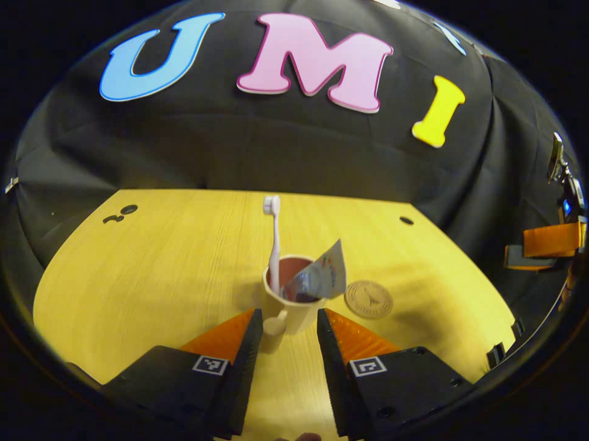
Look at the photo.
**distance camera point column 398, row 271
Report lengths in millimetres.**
359 mm.

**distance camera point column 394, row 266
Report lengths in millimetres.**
369 mm.

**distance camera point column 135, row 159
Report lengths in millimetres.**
403 mm.

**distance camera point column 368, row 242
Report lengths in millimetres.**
434 mm.

